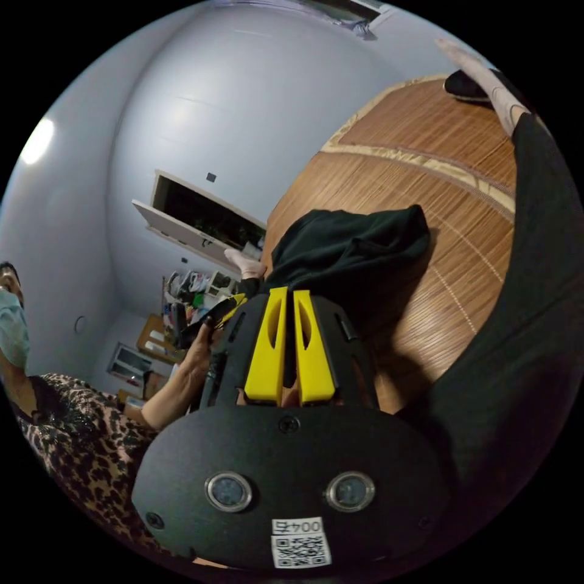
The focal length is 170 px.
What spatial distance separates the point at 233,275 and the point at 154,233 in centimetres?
177.7

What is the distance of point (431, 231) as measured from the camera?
216 mm

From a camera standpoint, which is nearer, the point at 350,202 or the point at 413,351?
the point at 413,351

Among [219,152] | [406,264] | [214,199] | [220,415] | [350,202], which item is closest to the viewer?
[220,415]

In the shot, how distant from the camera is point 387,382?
0.665 ft

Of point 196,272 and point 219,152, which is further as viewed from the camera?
point 196,272

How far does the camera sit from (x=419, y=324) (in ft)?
0.640

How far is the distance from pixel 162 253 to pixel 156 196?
121.3cm

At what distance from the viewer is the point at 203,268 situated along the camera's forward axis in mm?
3053

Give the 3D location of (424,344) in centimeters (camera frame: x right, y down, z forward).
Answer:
(17.0, 6.3, 17.9)

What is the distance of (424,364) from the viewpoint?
0.169 meters

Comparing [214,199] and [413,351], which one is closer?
[413,351]

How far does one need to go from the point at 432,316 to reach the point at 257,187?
7.850 feet

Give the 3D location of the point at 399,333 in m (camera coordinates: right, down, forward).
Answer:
(0.153, 0.055, 0.217)

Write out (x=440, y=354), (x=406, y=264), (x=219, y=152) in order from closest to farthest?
(x=440, y=354), (x=406, y=264), (x=219, y=152)

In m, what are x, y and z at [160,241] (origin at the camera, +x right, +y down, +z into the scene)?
(-2.543, -1.036, 2.531)

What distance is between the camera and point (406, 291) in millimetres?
229

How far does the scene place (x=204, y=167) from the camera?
170.0 cm

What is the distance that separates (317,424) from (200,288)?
129.49 inches

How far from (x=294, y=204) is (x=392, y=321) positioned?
3.417ft

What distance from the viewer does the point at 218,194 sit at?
2012 millimetres

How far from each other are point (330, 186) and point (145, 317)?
22.290ft

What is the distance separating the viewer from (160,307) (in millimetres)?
4120
